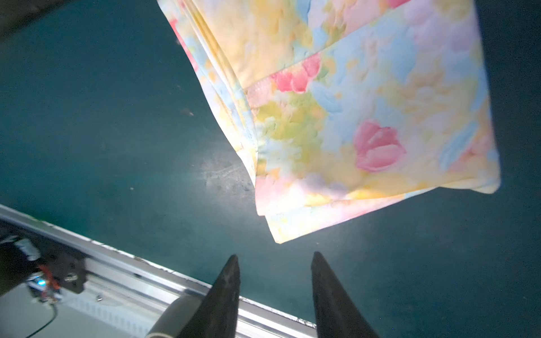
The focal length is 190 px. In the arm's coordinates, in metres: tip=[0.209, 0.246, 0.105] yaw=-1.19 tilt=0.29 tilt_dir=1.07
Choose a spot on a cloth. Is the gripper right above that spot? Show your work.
Cloth: at (346, 88)
Spot straight below the gripper: (290, 210)
Offset right in the image ≈ 0.036 m
Offset up in the image ≈ 0.088 m
Image right, in the arm's axes = (cos(yaw), sin(yaw)) = (cos(-1.19), sin(-1.19)) = (0.372, -0.928)
Image up, in the arm's axes = (-sin(yaw), cos(yaw)) = (0.928, 0.372)
Move = offset right × image right + offset up × image up = 0.036 × (0.372, -0.928) + 0.088 × (0.928, 0.372) = (0.095, -0.001) m
New position = tip + move = (0.209, 0.246) + (0.095, -0.001) = (0.304, 0.245) m
Length of the move = √(0.095² + (-0.001)²) = 0.095 m
Lined up (within 0.02 m)? 0.095 ≥ 0.02, so no
